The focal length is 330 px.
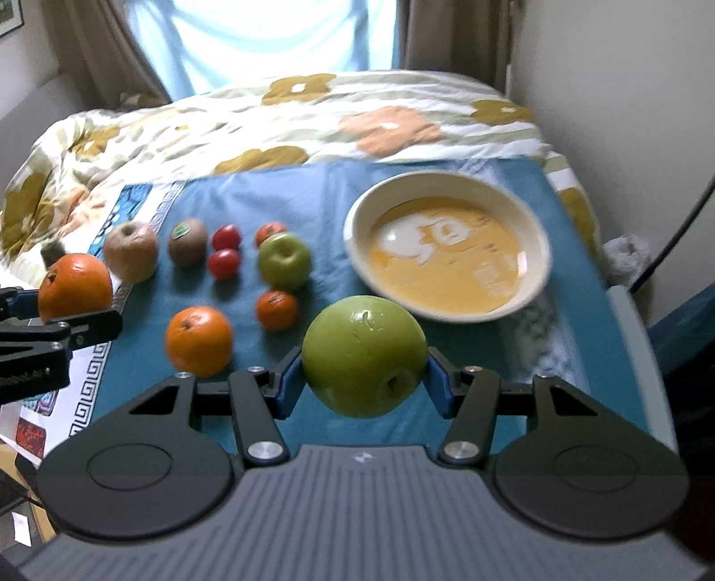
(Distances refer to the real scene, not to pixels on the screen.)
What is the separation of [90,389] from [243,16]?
161.5cm

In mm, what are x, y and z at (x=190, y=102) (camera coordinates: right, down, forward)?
(-684, -688, 1079)

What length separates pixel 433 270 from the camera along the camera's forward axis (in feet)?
1.028

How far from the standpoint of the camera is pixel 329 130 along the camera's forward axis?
0.862m

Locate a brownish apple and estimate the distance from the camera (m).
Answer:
[131, 251], 0.286 m

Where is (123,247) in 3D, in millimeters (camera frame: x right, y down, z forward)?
(-247, -28, 282)

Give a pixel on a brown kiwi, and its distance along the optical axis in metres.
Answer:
(188, 241), 0.315 metres

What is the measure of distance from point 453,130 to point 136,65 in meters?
1.532

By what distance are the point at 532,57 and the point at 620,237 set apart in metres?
0.813

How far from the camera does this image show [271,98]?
3.474 feet

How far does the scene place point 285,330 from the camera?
11.15 inches

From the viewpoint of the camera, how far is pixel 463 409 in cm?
7.4

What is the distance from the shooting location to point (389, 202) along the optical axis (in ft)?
1.187

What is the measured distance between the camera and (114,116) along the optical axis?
1.083m

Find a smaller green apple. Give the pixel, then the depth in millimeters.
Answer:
(285, 261), 280 millimeters

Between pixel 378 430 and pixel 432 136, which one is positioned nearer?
pixel 378 430

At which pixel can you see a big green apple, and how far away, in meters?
(364, 355), 0.110 meters

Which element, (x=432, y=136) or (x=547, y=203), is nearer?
(x=547, y=203)

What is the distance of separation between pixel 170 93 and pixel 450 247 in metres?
1.778

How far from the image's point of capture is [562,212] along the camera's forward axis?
359mm

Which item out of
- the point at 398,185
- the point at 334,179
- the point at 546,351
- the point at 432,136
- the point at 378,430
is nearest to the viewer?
the point at 378,430

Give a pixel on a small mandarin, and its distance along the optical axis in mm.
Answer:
(277, 309), 267 mm
